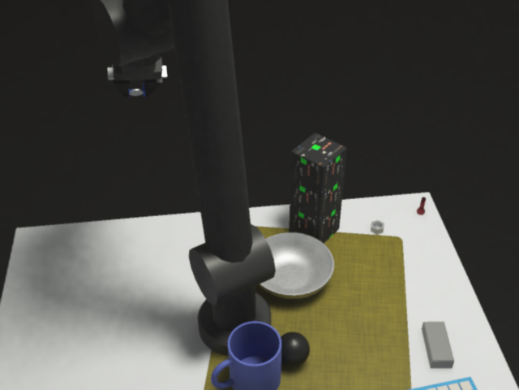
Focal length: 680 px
Of the two, the point at (28, 268) and the ball at (294, 349), the farther is the point at (28, 268).
In this image, the depth of the bowl at (298, 266) is roughly 4.3 ft.
In this image, the depth of the point at (363, 32) is roughly 11.3 ft.
The photo places the block at (437, 344) at a depth of 3.7 ft.
